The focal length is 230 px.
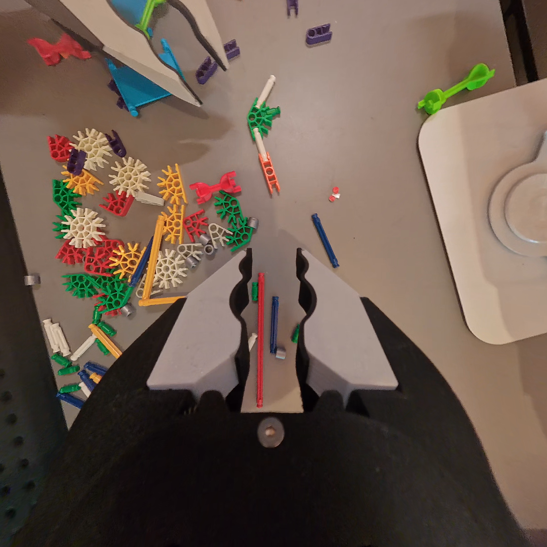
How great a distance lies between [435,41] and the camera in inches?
8.49

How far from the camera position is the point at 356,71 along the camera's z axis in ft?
0.72

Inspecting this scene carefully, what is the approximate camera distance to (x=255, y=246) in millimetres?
225

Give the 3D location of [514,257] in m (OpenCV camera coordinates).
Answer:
(0.226, -0.015, 0.215)

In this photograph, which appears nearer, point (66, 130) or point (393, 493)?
point (393, 493)

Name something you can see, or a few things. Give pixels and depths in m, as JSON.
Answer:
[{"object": "long red rod", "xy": [260, 340], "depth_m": 0.221}, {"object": "orange clip", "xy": [268, 173], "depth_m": 0.222}, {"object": "short blue rod", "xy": [274, 324], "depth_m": 0.219}]

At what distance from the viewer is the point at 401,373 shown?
65 mm

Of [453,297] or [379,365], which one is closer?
[379,365]

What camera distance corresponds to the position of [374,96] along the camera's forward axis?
8.60 inches

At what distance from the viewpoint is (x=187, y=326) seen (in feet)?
0.26

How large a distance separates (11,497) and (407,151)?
489mm

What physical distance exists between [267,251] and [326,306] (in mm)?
142

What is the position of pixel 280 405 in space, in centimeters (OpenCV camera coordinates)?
(0.7, 13.0, 22.7)

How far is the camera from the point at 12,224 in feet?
0.74

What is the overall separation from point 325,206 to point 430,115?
130 mm

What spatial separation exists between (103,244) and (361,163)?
0.26 metres

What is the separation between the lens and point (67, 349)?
0.23 meters

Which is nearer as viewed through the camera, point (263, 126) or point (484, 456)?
point (484, 456)
